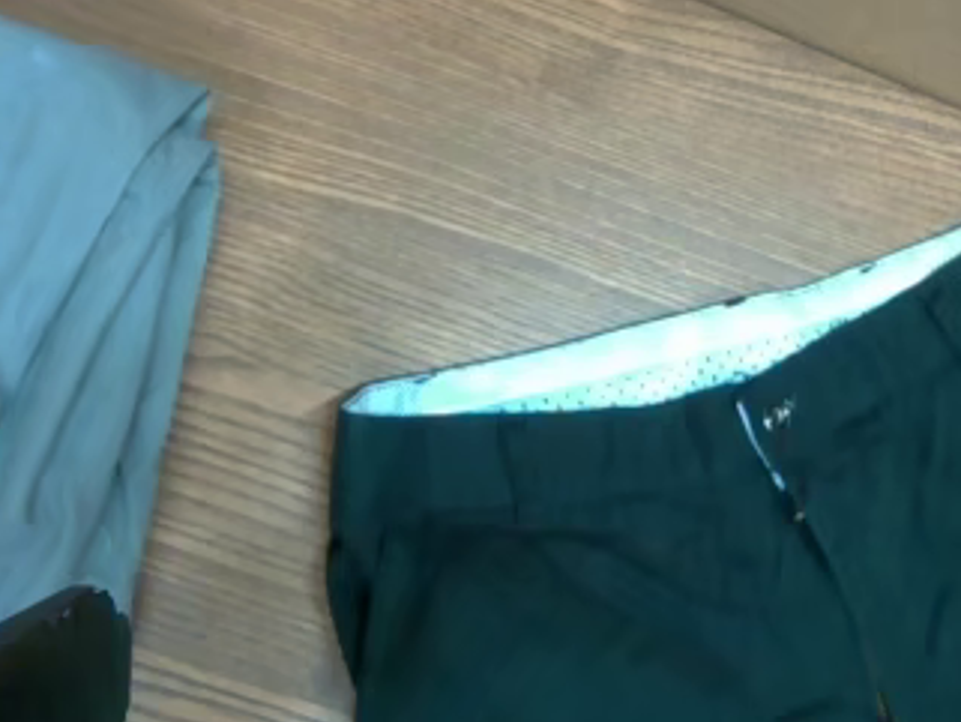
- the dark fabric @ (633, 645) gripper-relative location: 0.02 meters right, 0.24 meters down, 0.24 meters forward
